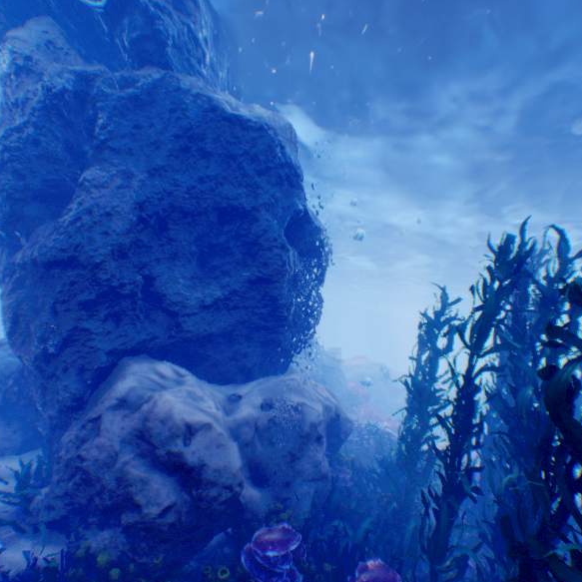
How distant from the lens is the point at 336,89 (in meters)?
11.0

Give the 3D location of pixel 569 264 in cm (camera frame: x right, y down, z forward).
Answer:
(408, -39, 466)

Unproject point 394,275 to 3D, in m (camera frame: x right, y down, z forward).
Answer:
(11.54, -1.70, 35.39)

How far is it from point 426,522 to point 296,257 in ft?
23.7

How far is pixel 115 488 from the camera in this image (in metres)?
4.91

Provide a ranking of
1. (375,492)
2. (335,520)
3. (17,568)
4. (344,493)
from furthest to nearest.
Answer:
(375,492) → (344,493) → (335,520) → (17,568)

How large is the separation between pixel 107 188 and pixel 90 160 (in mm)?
1044

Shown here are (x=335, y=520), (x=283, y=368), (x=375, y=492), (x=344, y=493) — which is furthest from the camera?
(x=283, y=368)

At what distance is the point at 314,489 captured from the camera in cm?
698

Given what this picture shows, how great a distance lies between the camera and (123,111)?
7109 millimetres

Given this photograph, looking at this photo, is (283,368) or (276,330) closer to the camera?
(276,330)

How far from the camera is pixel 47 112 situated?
6.85 meters

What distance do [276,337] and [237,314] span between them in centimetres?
130

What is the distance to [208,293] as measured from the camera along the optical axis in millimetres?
7918

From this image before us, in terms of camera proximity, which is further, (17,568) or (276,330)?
(276,330)

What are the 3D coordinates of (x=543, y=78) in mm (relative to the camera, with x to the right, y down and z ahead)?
(6926, -5804, 8898)

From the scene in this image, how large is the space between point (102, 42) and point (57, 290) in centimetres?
631

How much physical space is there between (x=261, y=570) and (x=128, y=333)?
5026 millimetres

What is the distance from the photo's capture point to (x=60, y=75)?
22.4 ft

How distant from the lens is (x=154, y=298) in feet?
24.2

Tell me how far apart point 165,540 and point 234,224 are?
6.39 meters

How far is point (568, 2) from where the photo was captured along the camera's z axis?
708cm

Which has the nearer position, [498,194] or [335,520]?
[335,520]
